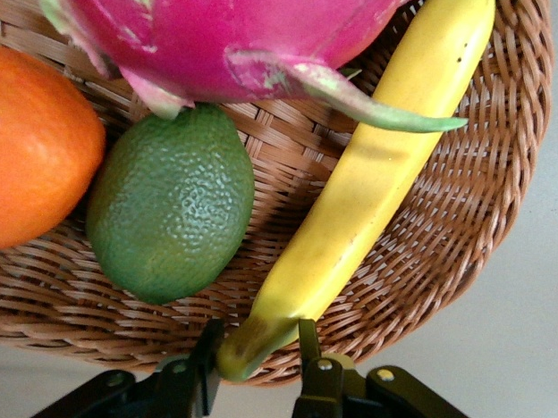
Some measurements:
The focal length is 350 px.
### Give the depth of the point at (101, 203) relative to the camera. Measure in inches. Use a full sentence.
The range from the camera to the point at (101, 203) is 5.1in.

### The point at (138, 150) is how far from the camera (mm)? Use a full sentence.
The range from the camera to the point at (138, 150) is 129mm.

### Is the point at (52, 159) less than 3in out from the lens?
No.

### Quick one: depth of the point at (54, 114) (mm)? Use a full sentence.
From where the picture was taken, the point at (54, 114) is about 110mm away.

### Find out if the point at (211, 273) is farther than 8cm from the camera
Yes.

